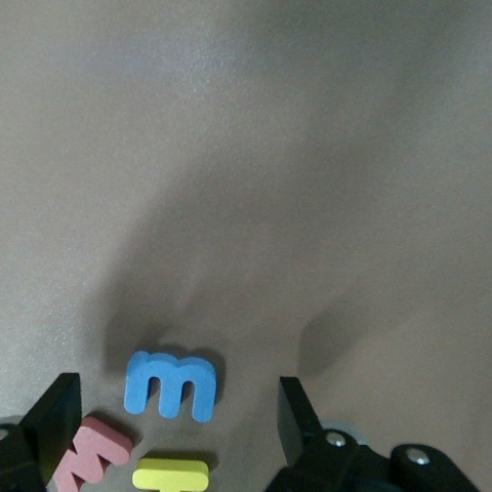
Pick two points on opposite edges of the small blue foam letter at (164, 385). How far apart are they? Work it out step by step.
Physical span ≈ 3.7 cm
Edge pixels: (125, 380), (216, 392)
Span in pixels = √((216 − 125)² + (392 − 380)²) = 92 px
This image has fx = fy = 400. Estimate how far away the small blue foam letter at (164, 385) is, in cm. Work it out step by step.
Depth = focal length × physical span / span in pixels = 400 × 3.7 / 92 = 16.1 cm
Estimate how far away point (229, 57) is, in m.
0.149
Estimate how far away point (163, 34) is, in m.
0.148
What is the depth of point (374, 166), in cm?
15.2
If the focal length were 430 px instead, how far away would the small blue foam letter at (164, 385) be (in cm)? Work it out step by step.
Depth = focal length × physical span / span in pixels = 430 × 3.7 / 92 = 17.3 cm
